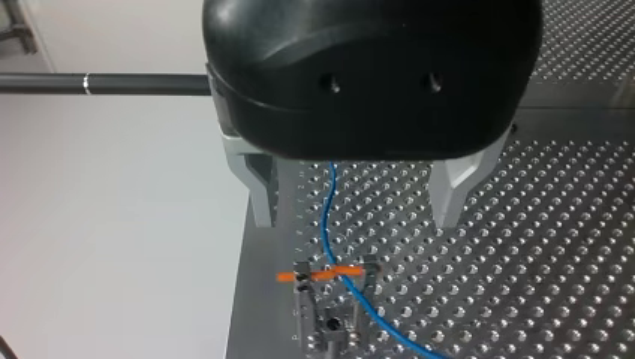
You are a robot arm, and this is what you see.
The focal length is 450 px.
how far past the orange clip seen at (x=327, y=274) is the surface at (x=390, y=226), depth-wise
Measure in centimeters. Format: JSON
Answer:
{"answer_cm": 23.2}
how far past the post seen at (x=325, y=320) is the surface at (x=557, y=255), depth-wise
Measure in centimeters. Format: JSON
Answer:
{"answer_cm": 18.3}
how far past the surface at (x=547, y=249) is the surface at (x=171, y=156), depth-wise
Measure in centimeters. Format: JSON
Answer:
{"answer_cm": 11.3}
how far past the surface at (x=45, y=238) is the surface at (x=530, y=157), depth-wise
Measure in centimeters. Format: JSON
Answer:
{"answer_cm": 6.9}
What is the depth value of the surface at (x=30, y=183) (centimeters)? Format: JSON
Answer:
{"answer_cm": 46.7}
